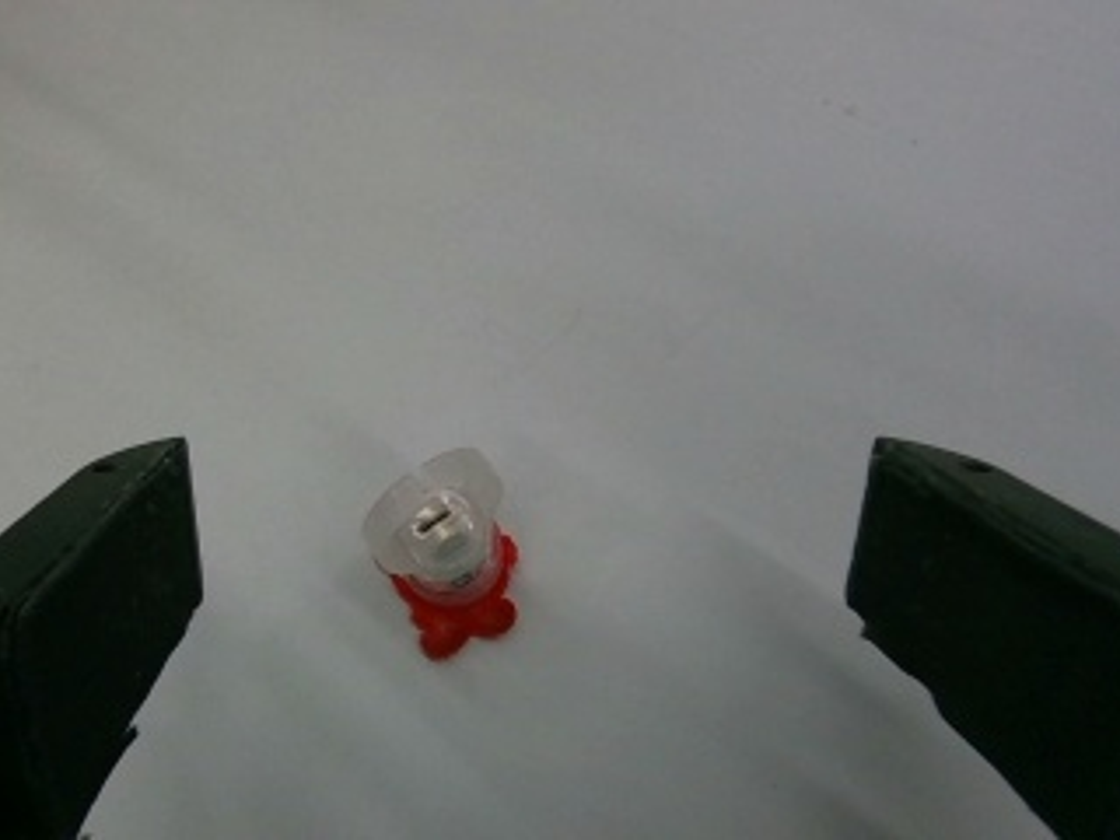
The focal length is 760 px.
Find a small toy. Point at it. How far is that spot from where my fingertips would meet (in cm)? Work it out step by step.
Where the fingertips would meet: at (513, 463), depth: about 11.2 cm
Small toy: at (442, 551), depth: about 11.0 cm
Forward = object depth - fingertip depth = 11.0 - 11.2 = -0.2 cm
Right of the fingertips: about -1.0 cm
Down from the fingertips: about 1.3 cm
Total distance = sqrt(forward^2 + right^2 + down^2) = sqrt((-0.2)^2 + (-1.0)^2 + 1.3^2) = 1.7 cm
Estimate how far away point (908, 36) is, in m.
0.173
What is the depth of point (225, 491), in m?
0.132
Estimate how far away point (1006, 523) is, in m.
0.067
